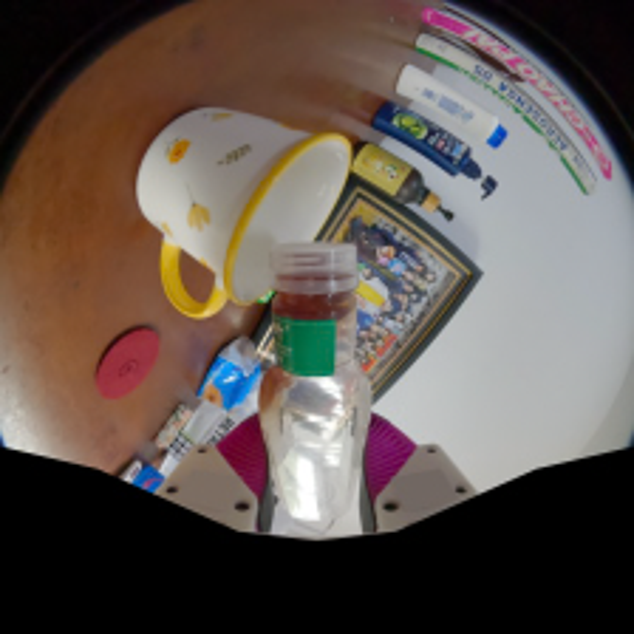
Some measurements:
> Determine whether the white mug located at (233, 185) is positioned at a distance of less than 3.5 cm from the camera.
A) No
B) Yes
A)
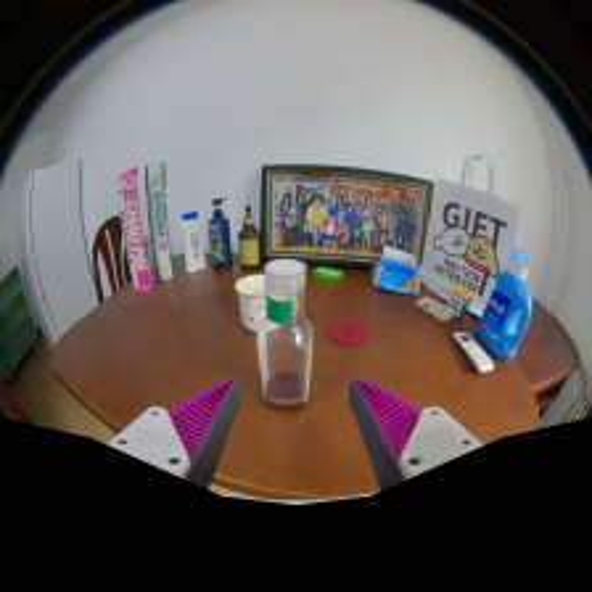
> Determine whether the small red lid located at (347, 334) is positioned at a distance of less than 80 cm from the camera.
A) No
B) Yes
B)
